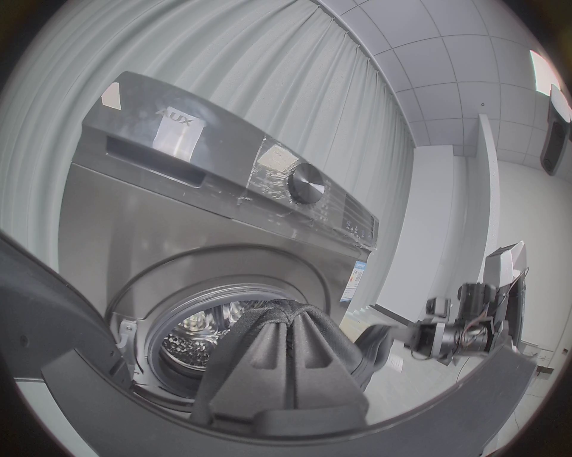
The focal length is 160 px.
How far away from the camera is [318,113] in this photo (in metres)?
0.89

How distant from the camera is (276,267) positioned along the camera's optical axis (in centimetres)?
24.8

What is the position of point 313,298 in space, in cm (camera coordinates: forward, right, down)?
(31.4, 5.9, 15.2)

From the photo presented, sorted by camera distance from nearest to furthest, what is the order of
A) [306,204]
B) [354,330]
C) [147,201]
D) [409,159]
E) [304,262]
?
[147,201]
[306,204]
[304,262]
[354,330]
[409,159]

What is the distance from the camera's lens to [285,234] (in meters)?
0.23

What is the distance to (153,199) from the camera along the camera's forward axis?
0.13 meters

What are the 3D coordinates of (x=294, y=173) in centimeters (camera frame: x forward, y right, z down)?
(20.7, 1.2, -7.6)

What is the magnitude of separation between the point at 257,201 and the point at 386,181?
1.85 metres

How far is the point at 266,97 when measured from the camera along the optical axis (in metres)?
0.68

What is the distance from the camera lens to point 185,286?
17.6 cm

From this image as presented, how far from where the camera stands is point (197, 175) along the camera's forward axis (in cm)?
15.2

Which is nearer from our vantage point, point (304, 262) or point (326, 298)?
point (304, 262)

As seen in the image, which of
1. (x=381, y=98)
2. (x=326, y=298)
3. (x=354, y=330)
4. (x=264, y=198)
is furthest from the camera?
(x=381, y=98)

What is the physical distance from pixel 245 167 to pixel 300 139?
0.83 meters

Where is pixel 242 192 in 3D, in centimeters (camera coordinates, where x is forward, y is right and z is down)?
(18.0, -5.2, -4.4)

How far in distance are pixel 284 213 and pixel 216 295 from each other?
15.3cm

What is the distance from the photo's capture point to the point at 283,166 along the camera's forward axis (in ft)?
0.69

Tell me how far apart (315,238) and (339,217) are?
7.0cm

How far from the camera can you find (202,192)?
15.8cm

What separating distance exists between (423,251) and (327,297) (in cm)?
241.5

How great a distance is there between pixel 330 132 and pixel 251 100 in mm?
594

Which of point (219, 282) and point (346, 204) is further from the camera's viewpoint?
point (346, 204)

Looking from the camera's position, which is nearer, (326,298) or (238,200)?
(238,200)
